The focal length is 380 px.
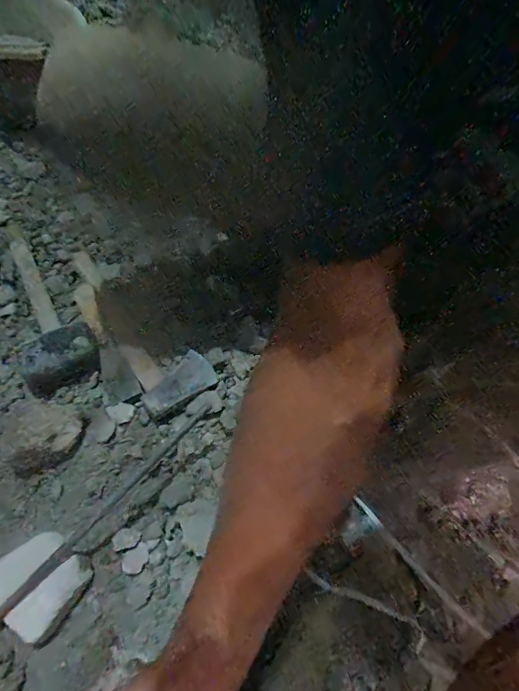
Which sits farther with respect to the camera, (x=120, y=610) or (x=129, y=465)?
(x=129, y=465)

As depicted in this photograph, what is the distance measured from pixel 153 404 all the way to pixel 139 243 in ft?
1.107

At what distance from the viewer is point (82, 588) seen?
40.2cm

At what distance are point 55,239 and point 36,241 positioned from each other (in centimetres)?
3.0

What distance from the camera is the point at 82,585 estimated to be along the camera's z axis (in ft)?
1.323

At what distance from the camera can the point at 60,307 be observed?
568 mm

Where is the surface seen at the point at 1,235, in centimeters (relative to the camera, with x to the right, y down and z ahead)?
(-44.8, -19.0, 63.2)

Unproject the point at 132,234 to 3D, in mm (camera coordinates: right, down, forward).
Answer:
(-235, -203, 677)

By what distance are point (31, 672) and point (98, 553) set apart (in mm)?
105

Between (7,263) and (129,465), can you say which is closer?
(129,465)

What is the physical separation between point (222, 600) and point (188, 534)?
0.238ft

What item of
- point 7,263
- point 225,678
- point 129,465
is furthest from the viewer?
point 7,263

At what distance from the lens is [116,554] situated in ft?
1.383

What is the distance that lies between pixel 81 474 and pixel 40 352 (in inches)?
6.27

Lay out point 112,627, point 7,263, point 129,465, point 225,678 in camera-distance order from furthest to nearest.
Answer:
point 7,263 > point 129,465 > point 112,627 > point 225,678

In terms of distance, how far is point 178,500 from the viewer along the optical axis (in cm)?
44.7

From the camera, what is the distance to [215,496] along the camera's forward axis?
17.79 inches

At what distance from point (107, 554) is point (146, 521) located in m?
0.050

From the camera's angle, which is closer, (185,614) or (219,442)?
(185,614)

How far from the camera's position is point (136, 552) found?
423 millimetres

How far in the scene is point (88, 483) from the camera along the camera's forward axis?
0.450 m

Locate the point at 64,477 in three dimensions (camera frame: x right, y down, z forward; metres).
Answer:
(-0.238, 0.159, 0.457)

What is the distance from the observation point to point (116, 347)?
0.499 m
